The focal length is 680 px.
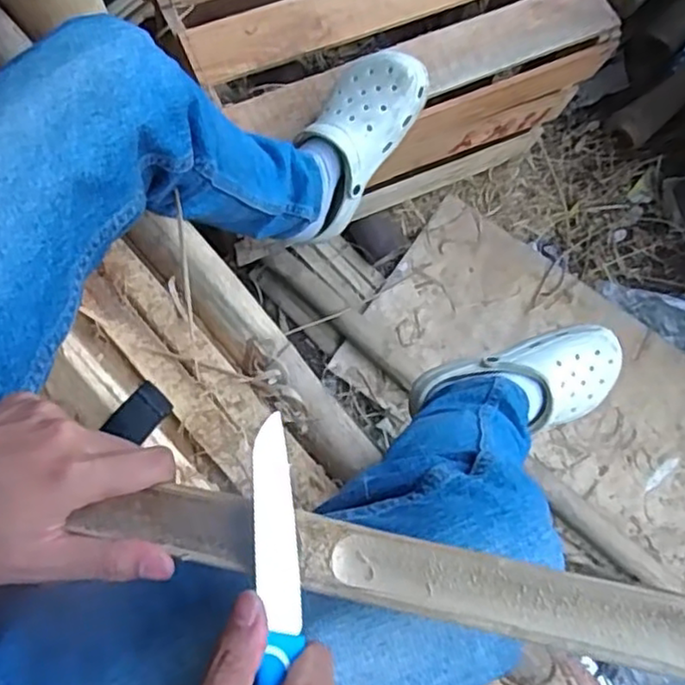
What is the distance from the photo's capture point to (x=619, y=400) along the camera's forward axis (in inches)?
49.30

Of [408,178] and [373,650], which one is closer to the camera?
[373,650]

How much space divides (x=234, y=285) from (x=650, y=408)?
38.38 inches

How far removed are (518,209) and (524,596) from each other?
1.06 metres

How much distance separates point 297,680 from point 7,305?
238 millimetres

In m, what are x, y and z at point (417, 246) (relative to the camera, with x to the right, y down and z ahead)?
(0.137, -0.177, 1.244)

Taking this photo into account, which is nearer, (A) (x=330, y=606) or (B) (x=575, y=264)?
(A) (x=330, y=606)

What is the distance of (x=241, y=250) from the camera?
42.70 inches

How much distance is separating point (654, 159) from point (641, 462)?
566 mm

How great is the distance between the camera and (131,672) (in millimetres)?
314

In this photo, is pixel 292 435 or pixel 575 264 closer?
pixel 292 435

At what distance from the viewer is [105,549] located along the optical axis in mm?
306

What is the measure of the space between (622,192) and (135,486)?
48.97 inches

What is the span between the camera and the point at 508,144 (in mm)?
1172

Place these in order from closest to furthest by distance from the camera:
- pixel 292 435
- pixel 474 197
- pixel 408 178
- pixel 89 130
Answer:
pixel 89 130 < pixel 292 435 < pixel 408 178 < pixel 474 197

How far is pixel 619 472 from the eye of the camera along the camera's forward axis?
48.89 inches

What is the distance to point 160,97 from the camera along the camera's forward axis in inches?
16.09

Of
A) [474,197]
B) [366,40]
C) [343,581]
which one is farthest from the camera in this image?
[474,197]

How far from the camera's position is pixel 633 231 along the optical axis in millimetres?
1320

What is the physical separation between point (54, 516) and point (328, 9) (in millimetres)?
791

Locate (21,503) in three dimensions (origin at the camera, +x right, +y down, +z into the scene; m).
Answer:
(-0.139, 0.069, 0.292)

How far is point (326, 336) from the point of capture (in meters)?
1.20

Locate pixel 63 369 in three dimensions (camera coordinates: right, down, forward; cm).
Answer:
(-17.4, 1.7, 41.7)
